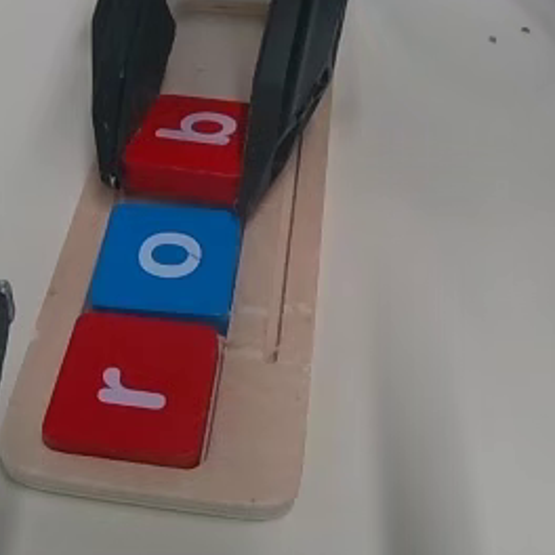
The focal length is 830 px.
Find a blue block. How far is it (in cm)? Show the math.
Pixel: (169, 255)
Edges: (102, 248), (234, 274)
Size in pixels = √((234 - 102)² + (274 - 248)²) = 135 px
True size ≈ 3.1 cm
Distance = focal length × true size / size in pixels = 830 × 3.1 / 135 = 19.1 cm
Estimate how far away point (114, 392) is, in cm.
16.5
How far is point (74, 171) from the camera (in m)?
0.220
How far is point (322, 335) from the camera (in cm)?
18.6
